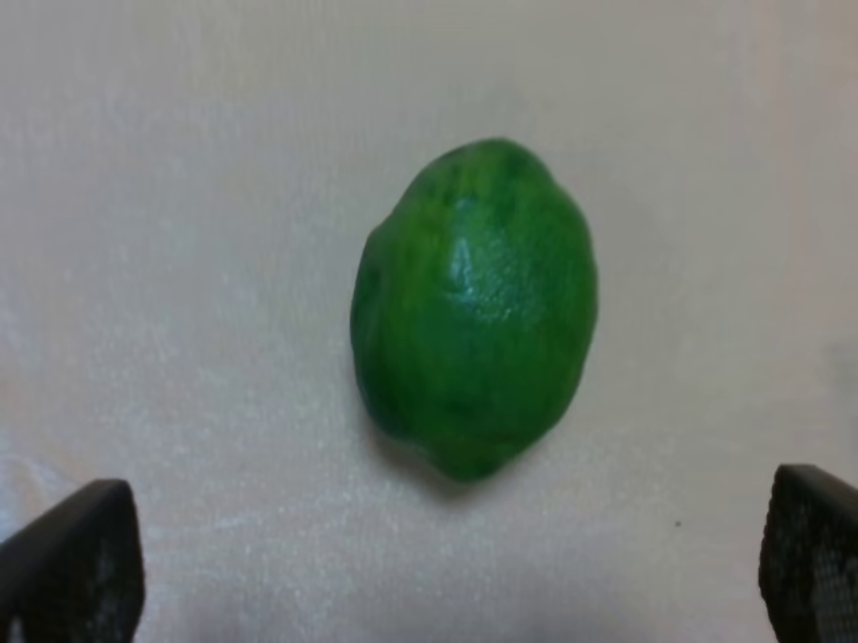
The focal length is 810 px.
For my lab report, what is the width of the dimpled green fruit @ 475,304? 6.4 cm
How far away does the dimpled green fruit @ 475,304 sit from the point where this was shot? 18.3 cm
